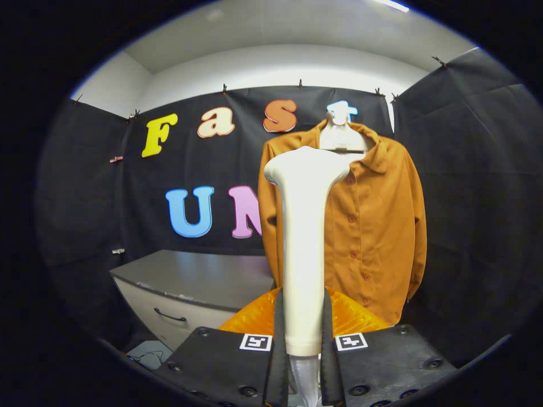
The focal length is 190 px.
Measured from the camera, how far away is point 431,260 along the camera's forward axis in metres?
0.60

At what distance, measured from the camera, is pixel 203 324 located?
1.074 ft

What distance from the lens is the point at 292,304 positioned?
0.10m

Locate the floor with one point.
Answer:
(149,357)

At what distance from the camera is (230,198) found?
1.03 metres

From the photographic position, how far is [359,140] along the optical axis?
17.17 inches

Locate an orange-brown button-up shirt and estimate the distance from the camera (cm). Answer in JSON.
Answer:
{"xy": [374, 225], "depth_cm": 40.3}

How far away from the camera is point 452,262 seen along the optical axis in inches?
18.15

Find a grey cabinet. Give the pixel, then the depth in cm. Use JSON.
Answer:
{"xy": [193, 282], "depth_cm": 42.5}

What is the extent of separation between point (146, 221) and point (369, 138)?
4.325ft

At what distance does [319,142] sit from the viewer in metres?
0.46

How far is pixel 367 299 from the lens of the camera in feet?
1.27

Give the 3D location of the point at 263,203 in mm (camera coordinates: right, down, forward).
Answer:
(-19, -1, 457)

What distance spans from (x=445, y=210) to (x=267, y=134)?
1.05m

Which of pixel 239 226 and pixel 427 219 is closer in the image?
pixel 427 219

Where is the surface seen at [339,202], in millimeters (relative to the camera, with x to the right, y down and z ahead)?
(161, -5, 422)

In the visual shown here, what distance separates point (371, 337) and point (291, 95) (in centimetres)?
128.3

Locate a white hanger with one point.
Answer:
(341,133)

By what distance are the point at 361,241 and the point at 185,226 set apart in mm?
979

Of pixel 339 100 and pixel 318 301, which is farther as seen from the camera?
pixel 339 100

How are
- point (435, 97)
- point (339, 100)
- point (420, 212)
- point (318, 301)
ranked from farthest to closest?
1. point (339, 100)
2. point (435, 97)
3. point (420, 212)
4. point (318, 301)

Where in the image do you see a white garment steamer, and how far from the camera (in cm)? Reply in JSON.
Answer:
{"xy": [304, 237], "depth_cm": 12.7}
